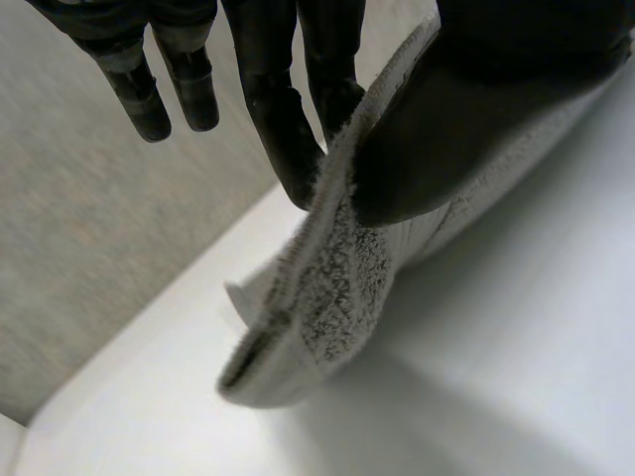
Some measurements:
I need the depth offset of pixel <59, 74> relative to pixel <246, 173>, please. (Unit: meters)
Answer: -0.15m
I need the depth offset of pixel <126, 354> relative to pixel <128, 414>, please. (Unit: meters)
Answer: 0.12m
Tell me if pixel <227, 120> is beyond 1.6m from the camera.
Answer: Nope
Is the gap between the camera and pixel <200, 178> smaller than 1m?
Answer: Yep
